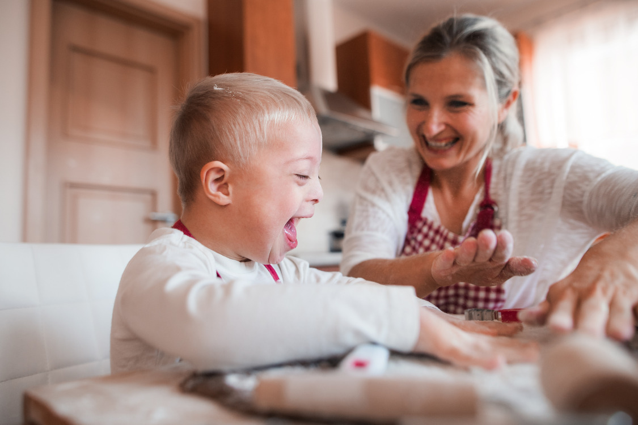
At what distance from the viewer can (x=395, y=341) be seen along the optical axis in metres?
0.41

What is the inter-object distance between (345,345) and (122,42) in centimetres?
277

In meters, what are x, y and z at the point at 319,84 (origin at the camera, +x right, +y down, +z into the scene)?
(0.00, -0.97, 3.10)

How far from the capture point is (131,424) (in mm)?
290

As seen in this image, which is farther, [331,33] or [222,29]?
[331,33]

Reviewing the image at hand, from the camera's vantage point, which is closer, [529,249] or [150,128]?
[529,249]

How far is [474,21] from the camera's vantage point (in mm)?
1161

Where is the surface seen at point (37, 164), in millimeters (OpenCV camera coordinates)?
(-1403, -242, 2055)

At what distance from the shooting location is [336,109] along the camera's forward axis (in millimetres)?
2832

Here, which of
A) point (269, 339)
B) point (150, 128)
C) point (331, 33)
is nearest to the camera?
point (269, 339)

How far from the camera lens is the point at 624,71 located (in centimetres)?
333

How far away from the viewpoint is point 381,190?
122 cm

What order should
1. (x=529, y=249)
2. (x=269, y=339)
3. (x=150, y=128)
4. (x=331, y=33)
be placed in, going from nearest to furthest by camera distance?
1. (x=269, y=339)
2. (x=529, y=249)
3. (x=150, y=128)
4. (x=331, y=33)

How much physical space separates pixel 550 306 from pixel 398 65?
3594 mm

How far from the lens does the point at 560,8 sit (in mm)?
3822

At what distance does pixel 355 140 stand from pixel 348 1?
147 centimetres

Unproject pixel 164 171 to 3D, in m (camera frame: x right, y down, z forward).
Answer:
(-0.99, -0.26, 2.64)

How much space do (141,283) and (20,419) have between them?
0.44m

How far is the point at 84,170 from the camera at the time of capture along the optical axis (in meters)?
2.32

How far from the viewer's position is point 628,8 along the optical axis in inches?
132

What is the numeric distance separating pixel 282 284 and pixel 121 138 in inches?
95.0

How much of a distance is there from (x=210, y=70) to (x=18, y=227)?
1458 millimetres

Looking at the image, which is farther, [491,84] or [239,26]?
[239,26]
